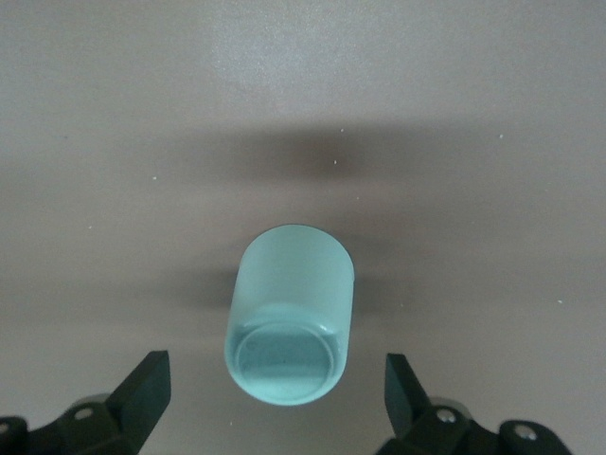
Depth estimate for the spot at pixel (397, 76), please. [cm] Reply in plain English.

Relative to the camera, the spot at pixel (397, 76) sits at a depth of 19.7 cm.

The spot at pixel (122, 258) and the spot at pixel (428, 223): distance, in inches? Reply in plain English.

A string stretched from the spot at pixel (122, 258) to the spot at pixel (428, 223) would measure 7.8 in.

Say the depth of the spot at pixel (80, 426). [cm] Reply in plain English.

Looking through the camera, the spot at pixel (80, 426) is about 10.1 cm away.

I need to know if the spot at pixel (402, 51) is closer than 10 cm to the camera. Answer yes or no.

no

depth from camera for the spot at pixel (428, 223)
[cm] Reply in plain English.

The estimated depth of the spot at pixel (428, 223) from the camera is 22.3 cm.

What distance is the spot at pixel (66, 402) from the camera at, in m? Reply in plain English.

The z-distance from the camera to the spot at pixel (66, 402) is 0.291 m.

